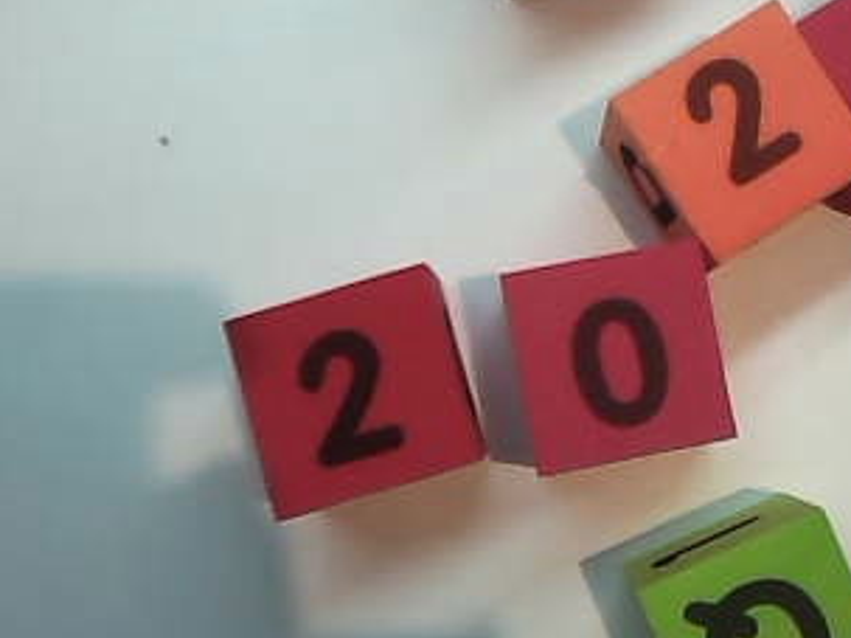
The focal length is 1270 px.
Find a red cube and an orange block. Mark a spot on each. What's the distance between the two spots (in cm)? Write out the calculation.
Red cube: pixel (358, 392), depth ≈ 30.6 cm
Orange block: pixel (737, 136), depth ≈ 32.1 cm
Gap in the image plane ≈ 11.2 cm
Depth gap = 32.1 - 30.6 = 1.5 cm
Straight-line distance = sqrt(gap in the image plane^2 + depth gap^2) = sqrt(11.2^2 + 1.5^2) = 11.3 cm
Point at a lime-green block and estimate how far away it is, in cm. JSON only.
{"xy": [762, 628], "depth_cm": 30.4}
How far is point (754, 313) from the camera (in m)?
0.36
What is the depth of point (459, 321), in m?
0.36
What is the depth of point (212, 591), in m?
0.35
